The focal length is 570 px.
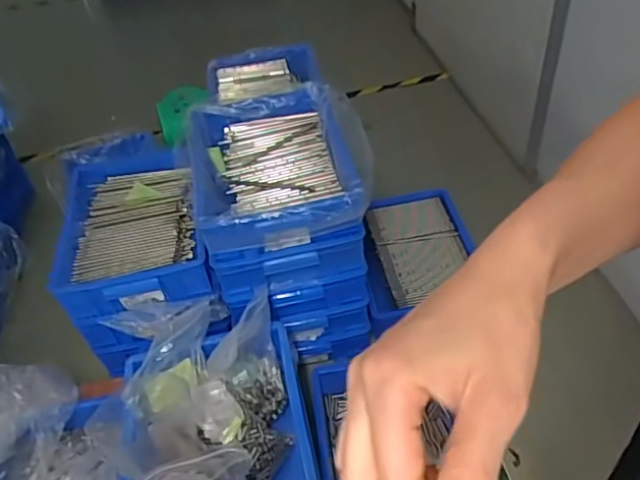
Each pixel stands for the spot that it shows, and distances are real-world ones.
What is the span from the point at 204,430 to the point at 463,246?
36.27 inches

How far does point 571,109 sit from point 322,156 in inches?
29.74

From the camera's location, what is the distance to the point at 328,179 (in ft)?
3.883

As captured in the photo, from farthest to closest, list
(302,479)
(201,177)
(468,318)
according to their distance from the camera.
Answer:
1. (201,177)
2. (302,479)
3. (468,318)

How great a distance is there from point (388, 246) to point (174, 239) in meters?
0.599

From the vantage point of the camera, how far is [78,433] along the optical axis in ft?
3.801

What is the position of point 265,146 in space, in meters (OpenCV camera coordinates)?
(-0.125, -0.212, 1.295)

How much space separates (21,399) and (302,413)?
0.531 meters

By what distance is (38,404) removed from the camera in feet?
3.551

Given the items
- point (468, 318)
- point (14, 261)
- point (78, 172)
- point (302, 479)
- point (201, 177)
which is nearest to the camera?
point (468, 318)

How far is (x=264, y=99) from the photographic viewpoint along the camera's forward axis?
1.358 m

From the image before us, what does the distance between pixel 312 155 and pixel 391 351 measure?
1.062m

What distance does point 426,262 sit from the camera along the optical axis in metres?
1.566

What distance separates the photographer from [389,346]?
21.5 cm

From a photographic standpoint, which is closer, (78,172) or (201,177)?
(201,177)

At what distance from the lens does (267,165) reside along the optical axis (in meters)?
1.240

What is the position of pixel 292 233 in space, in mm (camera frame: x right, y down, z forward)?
(-51, -12, 1064)

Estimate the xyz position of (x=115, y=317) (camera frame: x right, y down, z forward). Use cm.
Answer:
(-41.6, 15.8, 115.9)

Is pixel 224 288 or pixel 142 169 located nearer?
pixel 224 288

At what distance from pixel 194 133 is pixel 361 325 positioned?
588 millimetres

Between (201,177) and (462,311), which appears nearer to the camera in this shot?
(462,311)

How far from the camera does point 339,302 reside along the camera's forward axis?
127.2cm

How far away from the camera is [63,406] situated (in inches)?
43.36
